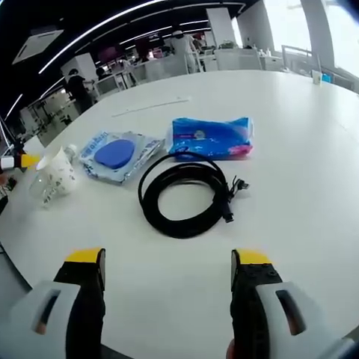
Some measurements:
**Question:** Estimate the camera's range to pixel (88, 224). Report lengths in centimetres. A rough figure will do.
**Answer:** 19 centimetres or so.

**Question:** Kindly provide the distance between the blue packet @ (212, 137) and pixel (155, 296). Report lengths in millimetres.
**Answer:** Close to 238 millimetres.

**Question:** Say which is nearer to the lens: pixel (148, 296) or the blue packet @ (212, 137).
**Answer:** Closer: pixel (148, 296)

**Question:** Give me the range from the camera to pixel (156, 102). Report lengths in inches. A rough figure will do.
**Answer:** Estimated at 20 inches.

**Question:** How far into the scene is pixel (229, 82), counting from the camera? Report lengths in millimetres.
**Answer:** I'd estimate 544 millimetres.

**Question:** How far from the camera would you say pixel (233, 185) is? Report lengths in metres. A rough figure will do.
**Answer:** It's 0.17 metres away.

